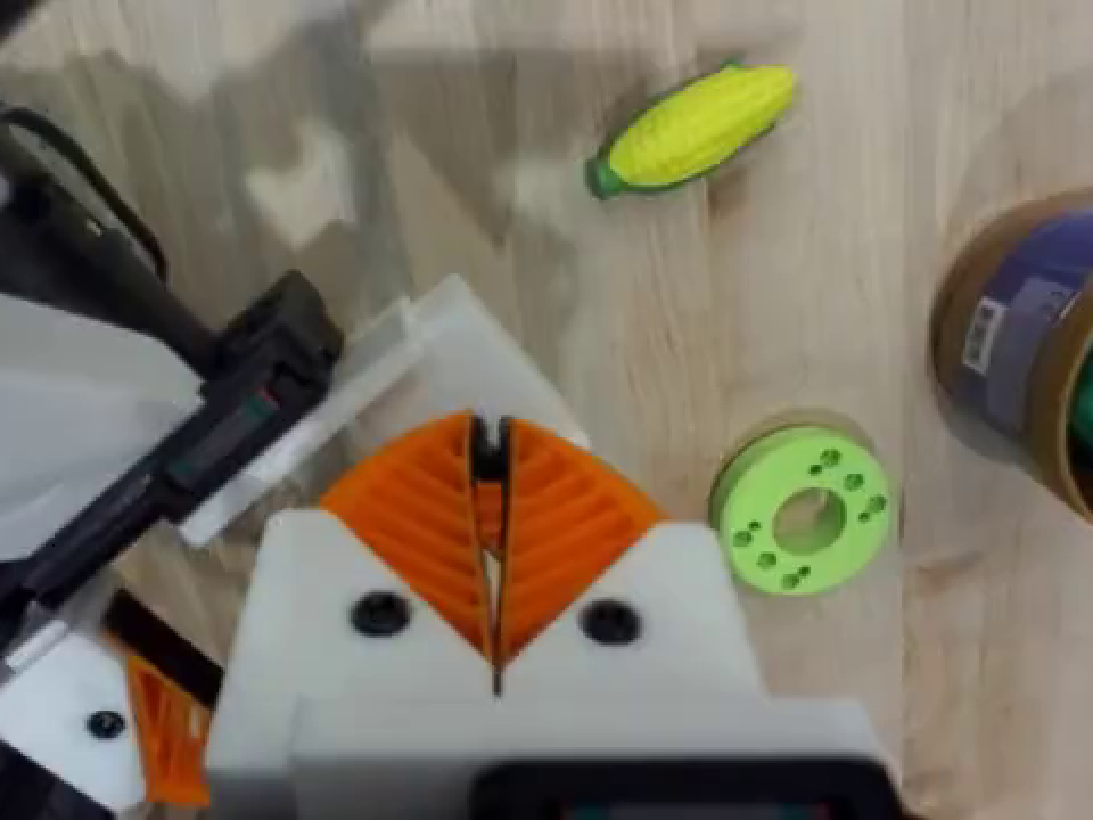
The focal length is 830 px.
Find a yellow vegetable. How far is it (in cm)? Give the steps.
Position in the image: (693, 126)
Edge pixels: (672, 91), (711, 171)
Size in the image = √((711 − 672)² + (171 − 91)²) = 89 px
Real size ≈ 3.6 cm
Depth = focal length × real size ÷ size in the image = 830 × 3.6 ÷ 89 = 33.6 cm
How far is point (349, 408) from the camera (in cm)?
18.9
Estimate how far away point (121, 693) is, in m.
0.23
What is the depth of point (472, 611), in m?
0.14
